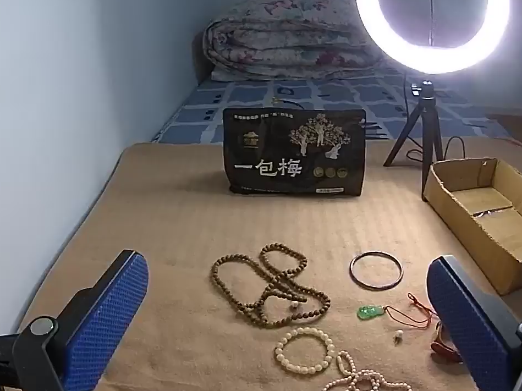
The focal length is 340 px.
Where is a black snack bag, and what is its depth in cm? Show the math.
Position in the image: (290, 151)
Opposite edges: (223, 150), (364, 152)
Size in the image = sqrt((364 - 223)**2 + (152 - 150)**2) = 141 px
Actual size ~ 23.5 cm
Distance from the camera = focal length * actual size / size in the image = 340 * 23.5 / 141 = 56.7 cm
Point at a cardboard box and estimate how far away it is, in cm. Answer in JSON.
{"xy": [516, 233], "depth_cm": 44.1}
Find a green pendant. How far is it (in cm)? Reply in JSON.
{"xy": [366, 312], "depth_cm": 35.5}
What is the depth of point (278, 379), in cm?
28.7
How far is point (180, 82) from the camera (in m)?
1.09
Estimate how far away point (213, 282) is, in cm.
40.4
